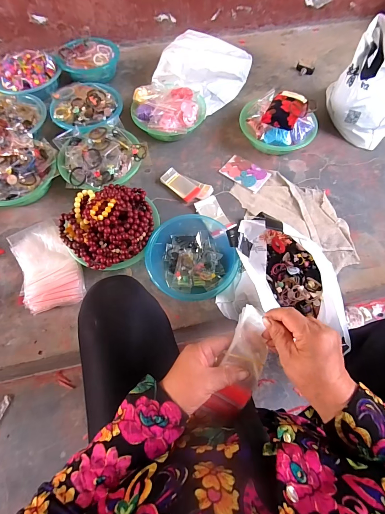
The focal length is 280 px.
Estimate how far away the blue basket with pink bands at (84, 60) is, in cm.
106.4
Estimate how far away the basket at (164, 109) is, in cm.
93.3
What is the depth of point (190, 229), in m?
0.684
